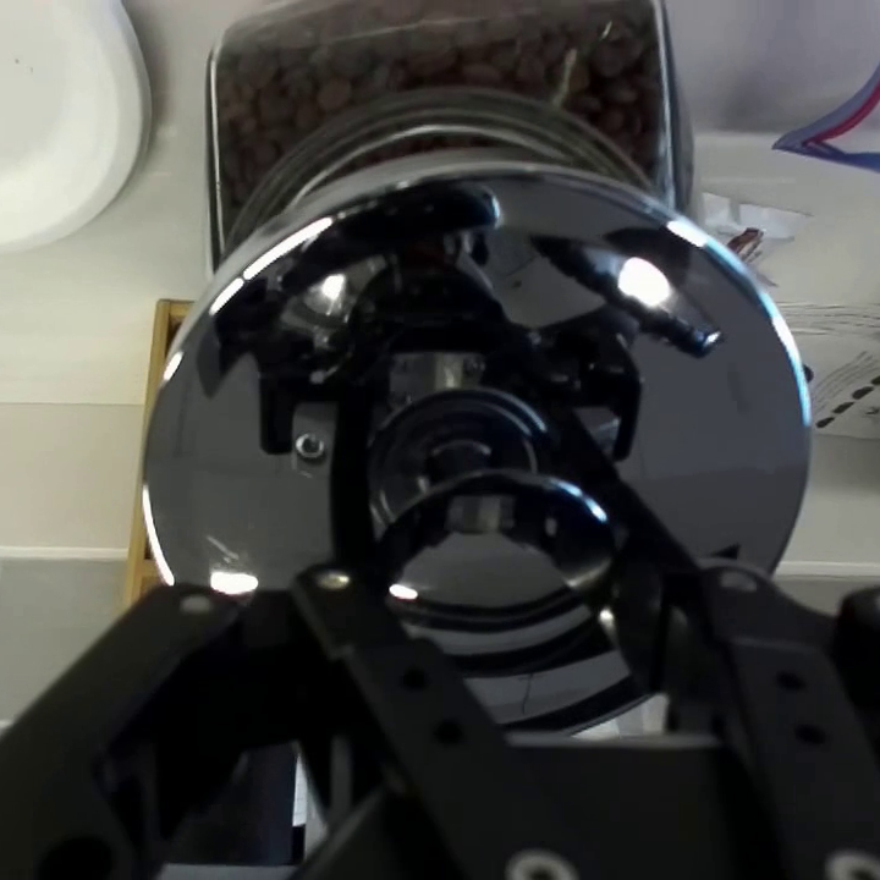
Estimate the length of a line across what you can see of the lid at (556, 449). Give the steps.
True span ≈ 13.1 cm
Edge pixels: (202, 300), (784, 546)
Span in pixels = sqrt((784 - 202)^2 + (546 - 300)^2) = 632 px
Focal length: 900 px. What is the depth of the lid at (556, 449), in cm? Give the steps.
Distance = focal length * true span / span in pixels = 900 * 13.1 / 632 = 18.7 cm
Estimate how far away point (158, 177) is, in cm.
40.1
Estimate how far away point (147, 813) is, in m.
0.098
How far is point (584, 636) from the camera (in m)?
0.181
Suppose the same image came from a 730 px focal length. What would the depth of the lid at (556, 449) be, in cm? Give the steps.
Distance = focal length * true span / span in pixels = 730 * 13.1 / 632 = 15.1 cm
